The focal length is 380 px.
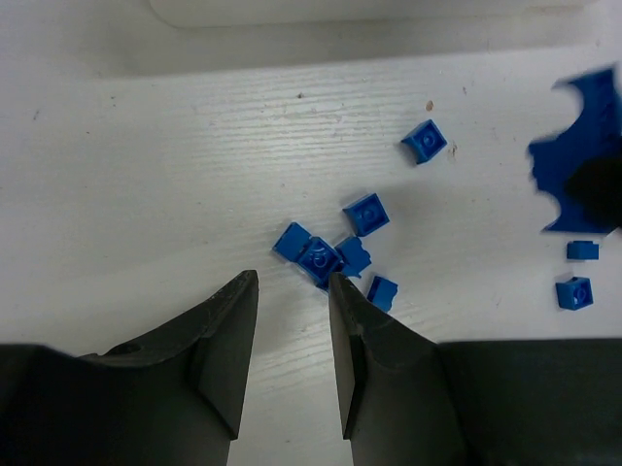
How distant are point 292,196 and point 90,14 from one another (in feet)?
0.36

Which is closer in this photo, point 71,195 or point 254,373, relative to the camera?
point 71,195

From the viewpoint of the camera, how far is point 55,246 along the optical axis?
15.1 cm

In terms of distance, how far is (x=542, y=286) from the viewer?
222 mm

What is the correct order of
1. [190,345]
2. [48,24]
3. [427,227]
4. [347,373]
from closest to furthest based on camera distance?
[190,345]
[347,373]
[48,24]
[427,227]

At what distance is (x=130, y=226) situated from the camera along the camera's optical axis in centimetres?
15.9

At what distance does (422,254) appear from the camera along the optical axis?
19.9cm

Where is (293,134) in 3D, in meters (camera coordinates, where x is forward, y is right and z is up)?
(0.178, -0.009, 0.049)

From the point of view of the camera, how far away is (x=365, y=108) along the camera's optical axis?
7.42 inches

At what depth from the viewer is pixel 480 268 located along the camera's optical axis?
209 millimetres

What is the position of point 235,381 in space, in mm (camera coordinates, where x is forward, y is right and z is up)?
(107, -22, -40)

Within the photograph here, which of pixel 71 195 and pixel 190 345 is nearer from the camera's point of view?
pixel 190 345

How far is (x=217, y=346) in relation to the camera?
84mm

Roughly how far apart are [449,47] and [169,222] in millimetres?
170

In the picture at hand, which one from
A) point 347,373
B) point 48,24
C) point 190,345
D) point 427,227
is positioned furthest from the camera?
point 427,227

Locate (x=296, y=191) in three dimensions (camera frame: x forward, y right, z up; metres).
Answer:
(0.179, -0.008, 0.022)

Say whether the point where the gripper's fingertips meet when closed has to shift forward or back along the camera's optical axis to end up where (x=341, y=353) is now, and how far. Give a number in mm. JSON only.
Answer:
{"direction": "back", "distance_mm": 37}

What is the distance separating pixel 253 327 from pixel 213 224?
5.4 cm

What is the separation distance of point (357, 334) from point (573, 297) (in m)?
0.20

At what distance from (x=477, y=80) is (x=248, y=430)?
216 mm

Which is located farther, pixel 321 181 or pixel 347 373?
pixel 321 181

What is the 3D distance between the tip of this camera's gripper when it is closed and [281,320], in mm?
37

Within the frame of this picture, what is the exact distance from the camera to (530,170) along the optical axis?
21.8 cm

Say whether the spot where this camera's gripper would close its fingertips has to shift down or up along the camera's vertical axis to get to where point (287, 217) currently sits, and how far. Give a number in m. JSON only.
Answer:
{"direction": "up", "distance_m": 0.026}

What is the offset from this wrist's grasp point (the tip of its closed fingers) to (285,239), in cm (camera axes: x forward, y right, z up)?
(2.2, -0.7, 1.6)

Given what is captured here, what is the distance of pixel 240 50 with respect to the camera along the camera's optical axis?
0.560 ft

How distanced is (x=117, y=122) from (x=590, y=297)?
0.27 m
